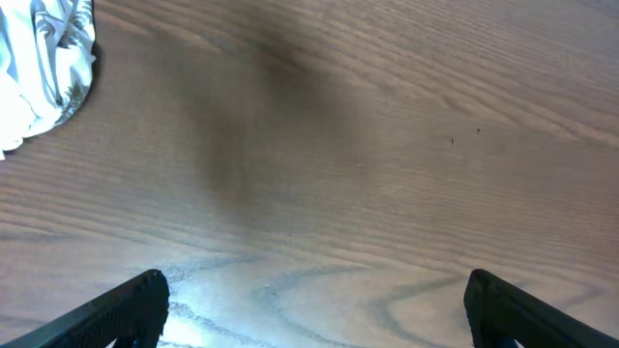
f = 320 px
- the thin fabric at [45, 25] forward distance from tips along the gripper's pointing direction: 16.8 cm
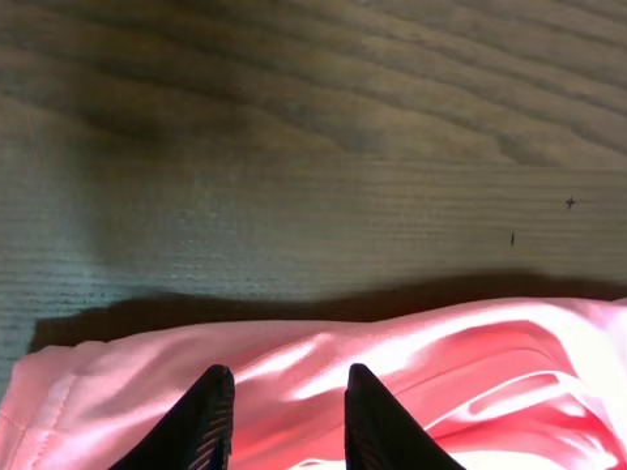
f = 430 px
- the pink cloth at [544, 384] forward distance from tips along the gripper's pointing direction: 7.1 cm
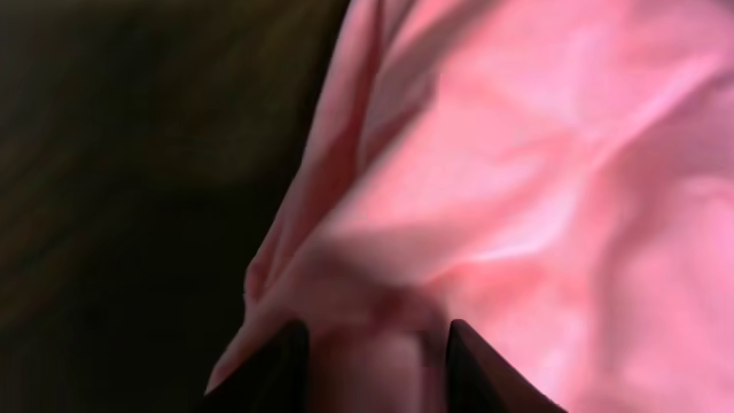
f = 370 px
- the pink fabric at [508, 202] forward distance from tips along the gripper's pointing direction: 4.4 cm
